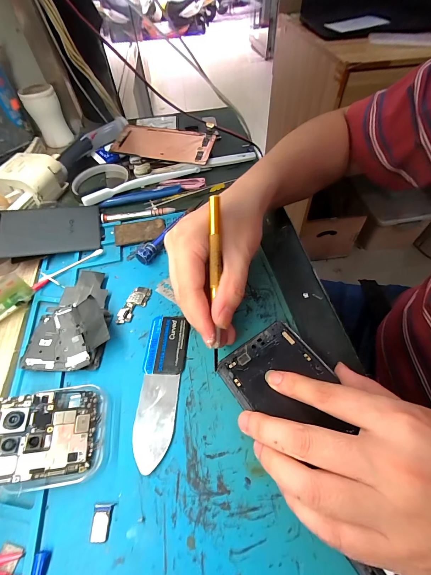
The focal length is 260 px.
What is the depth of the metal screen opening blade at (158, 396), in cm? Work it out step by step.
Edges: (172, 316), (145, 476)
Actual size parallel to the image plane ≈ 13.3 cm
Size in pixels = √((172 − 145)² + (476 − 316)²) = 162 px
Depth = focal length × actual size / size in pixels = 260 × 13.3 / 162 = 21.3 cm
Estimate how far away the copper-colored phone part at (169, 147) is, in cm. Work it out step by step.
Edges: (114, 142), (211, 150)
Actual size parallel to the image plane ≈ 15.5 cm
Size in pixels = √((211 − 114)² + (150 − 142)²) = 97 px
Depth = focal length × actual size / size in pixels = 260 × 15.5 / 97 = 41.5 cm
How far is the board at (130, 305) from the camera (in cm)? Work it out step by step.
Edges: (145, 287), (120, 324)
Actual size parallel to the image plane ≈ 4.5 cm
Size in pixels = √((145 − 120)² + (324 − 287)²) = 45 px
Depth = focal length × actual size / size in pixels = 260 × 4.5 / 45 = 26.0 cm
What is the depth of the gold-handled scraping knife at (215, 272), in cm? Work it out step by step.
Edges: (215, 195), (215, 371)
Actual size parallel to the image plane ≈ 13.7 cm
Size in pixels = 371 − 195 = 176 px
Depth = focal length × actual size / size in pixels = 260 × 13.7 / 176 = 20.2 cm
